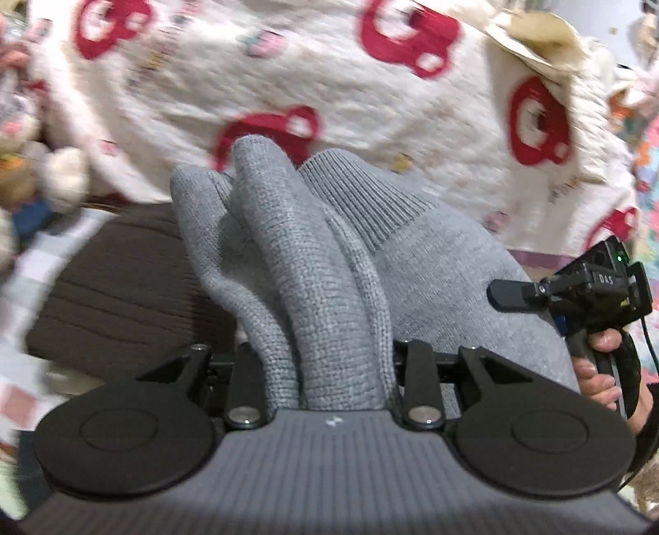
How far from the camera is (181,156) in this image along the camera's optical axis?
58.6 cm

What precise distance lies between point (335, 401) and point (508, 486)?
52mm

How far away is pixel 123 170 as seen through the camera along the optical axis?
546 millimetres

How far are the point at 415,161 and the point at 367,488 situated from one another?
27.29 inches

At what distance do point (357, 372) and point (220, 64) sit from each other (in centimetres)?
64.1

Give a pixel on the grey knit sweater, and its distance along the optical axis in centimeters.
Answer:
(321, 280), 9.2 centimeters

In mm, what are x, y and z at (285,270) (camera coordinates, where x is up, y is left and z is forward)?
(-5, 14, 95)

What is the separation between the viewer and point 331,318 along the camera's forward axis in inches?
3.46

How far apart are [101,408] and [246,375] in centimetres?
4.2

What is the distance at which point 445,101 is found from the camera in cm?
58.6

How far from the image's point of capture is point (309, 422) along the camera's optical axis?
61 millimetres

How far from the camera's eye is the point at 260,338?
9.2cm

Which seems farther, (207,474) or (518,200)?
(518,200)

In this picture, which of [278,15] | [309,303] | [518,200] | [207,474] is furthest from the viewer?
[518,200]

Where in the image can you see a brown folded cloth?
(124, 288)

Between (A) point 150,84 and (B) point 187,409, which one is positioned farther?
(A) point 150,84

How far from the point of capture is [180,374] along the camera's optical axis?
0.081m

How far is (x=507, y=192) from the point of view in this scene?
69.1 cm

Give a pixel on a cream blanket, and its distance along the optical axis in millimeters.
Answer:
(371, 124), 615 millimeters

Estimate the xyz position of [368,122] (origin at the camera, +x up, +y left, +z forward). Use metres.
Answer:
(0.281, -0.079, 0.612)

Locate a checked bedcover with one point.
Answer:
(50, 255)
